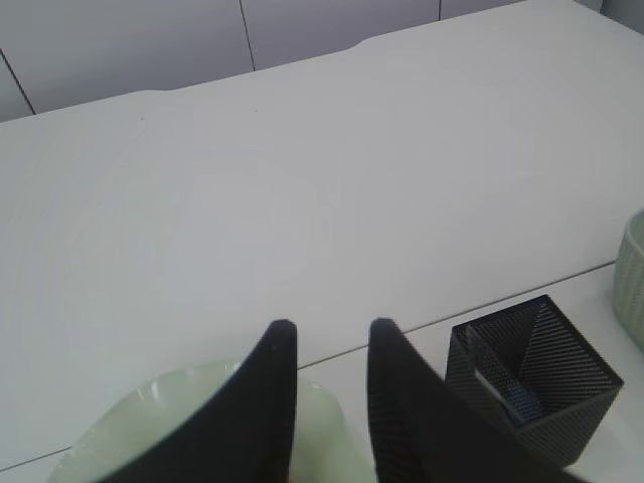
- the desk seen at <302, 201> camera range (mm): 602
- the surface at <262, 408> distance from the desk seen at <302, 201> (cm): 53
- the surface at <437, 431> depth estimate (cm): 7
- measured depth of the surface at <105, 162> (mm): 707
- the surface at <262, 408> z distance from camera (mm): 80
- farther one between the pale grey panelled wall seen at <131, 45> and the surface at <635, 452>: pale grey panelled wall seen at <131, 45>
